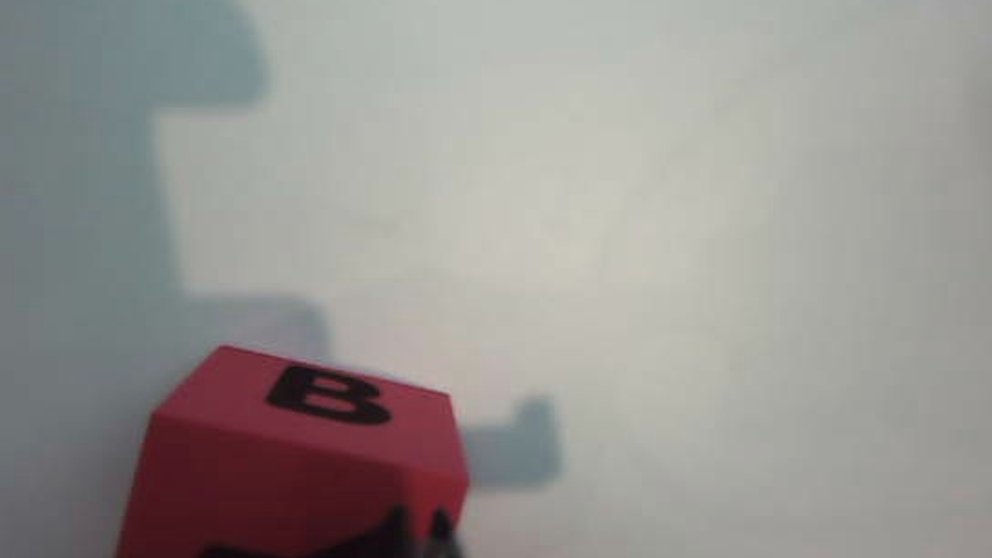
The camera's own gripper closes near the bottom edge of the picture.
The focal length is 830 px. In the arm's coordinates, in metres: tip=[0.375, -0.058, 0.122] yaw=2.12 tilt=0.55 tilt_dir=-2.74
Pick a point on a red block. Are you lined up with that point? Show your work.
Red block: at (272, 454)
Spot straight below the gripper: (417, 448)
Error right in the picture ≈ -0.022 m
Error up in the picture ≈ 0.000 m
Picture right, in the arm's axes = (cos(yaw), sin(yaw)) = (cos(2.12), sin(2.12)) = (-0.522, 0.853)
Picture up, in the arm's axes = (-sin(yaw), cos(yaw)) = (-0.853, -0.522)
Move = error right × picture right + error up × picture up = -0.022 × (-0.522, 0.853) + 0.000 × (-0.853, -0.522) = (0.011, -0.019) m
Goal = tip + move = (0.375, -0.058) + (0.011, -0.019) = (0.386, -0.077) m
Length of the move = √(0.011² + (-0.019)²) = 0.022 m
Lined up (within 0.02 m)? 0.022 ≥ 0.02, so no
